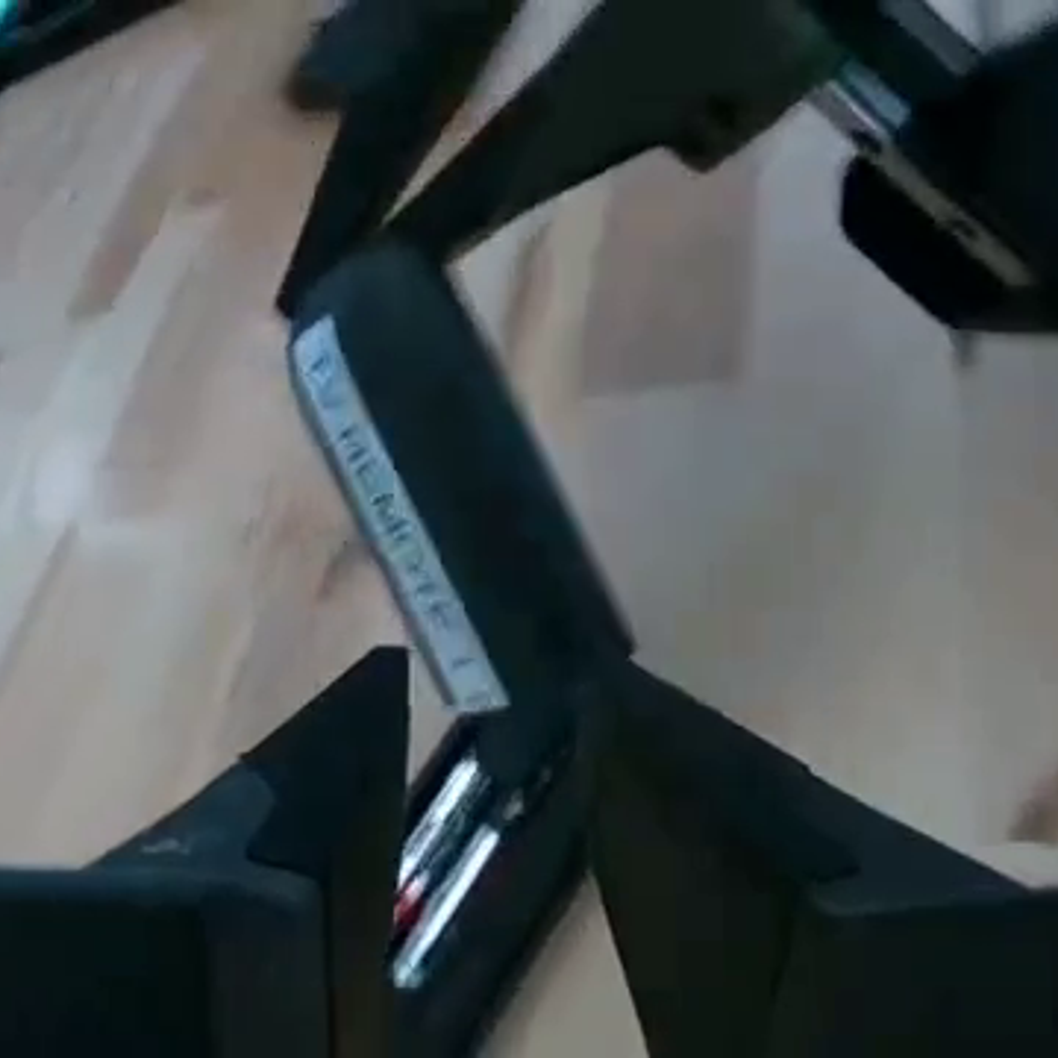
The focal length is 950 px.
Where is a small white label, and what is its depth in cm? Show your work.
Position in the image: (442, 630)
Opposite edges: (302, 332), (480, 713)
Span in the image = sqrt((480 - 302)^2 + (713 - 332)^2) = 421 px
Physical span: about 6.3 cm
Distance = focal length * physical span / span in the image = 950 * 6.3 / 421 = 14.2 cm
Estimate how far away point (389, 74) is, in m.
0.143
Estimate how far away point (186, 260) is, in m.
0.406
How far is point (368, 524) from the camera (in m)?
0.143
